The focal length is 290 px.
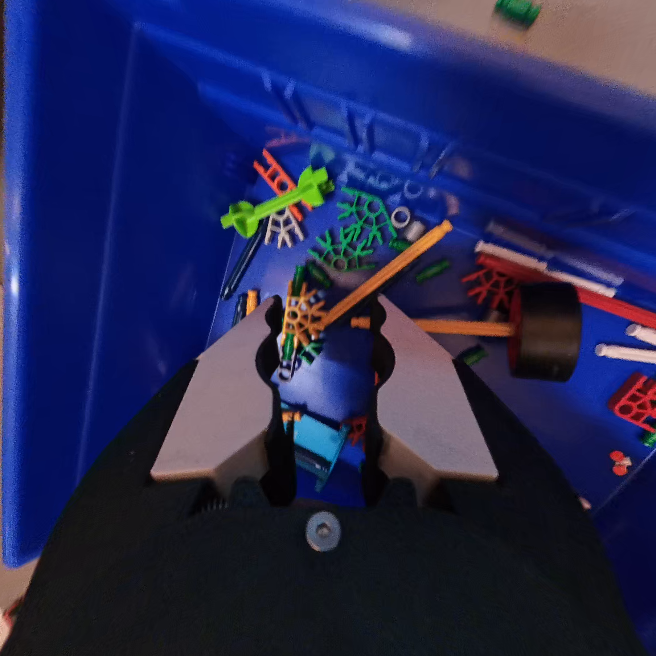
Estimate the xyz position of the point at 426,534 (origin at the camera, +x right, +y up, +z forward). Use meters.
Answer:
(0.016, -0.034, 0.049)

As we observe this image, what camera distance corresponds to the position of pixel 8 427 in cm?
10.3

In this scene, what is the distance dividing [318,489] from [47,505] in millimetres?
136

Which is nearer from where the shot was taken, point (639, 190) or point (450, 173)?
point (639, 190)

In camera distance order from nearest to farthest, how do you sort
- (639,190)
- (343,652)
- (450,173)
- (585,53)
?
(343,652), (639,190), (450,173), (585,53)

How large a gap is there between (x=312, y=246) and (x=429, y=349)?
0.10 metres

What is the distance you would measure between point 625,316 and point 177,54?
209mm

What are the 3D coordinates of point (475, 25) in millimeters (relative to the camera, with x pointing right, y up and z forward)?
(64, 133, 129)

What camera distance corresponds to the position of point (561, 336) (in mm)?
123

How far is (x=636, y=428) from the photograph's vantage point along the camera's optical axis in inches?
6.24

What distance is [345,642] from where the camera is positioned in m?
0.04

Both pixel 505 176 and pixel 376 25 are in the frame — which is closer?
pixel 376 25

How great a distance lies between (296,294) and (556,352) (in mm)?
124

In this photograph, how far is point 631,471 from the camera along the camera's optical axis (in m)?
0.17

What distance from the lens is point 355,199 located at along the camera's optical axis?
14.9cm

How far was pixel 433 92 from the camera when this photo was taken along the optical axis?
63 millimetres

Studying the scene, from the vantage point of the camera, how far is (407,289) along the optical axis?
0.531 ft

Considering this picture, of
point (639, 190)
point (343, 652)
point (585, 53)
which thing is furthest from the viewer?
point (585, 53)

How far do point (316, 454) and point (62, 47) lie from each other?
204 millimetres

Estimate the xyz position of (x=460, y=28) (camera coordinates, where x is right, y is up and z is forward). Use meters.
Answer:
(0.058, 0.133, 0.130)

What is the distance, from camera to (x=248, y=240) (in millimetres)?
170

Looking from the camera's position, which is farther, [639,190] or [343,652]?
[639,190]

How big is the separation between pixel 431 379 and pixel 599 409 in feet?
0.47
